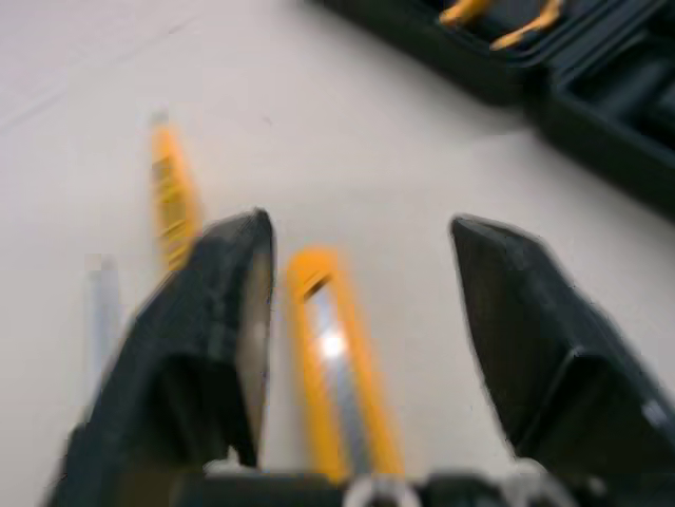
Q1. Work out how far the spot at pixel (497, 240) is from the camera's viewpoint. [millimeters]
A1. About 76 mm

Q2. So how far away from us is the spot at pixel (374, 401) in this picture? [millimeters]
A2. About 150 mm

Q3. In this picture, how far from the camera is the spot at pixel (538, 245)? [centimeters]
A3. About 7.2 cm

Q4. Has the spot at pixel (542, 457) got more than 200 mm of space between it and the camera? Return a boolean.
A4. False

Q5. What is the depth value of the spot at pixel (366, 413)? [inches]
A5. About 5.9 in

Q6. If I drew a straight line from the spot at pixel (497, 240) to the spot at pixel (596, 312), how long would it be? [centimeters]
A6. About 2.0 cm

